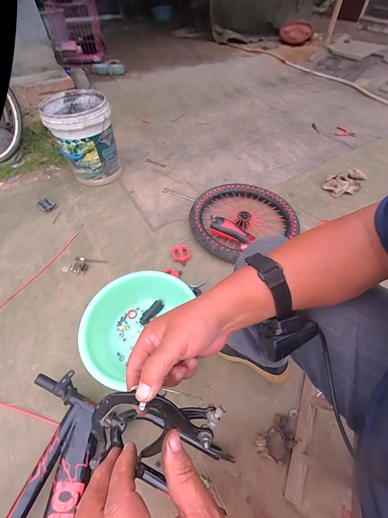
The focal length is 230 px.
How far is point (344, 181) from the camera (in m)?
1.194
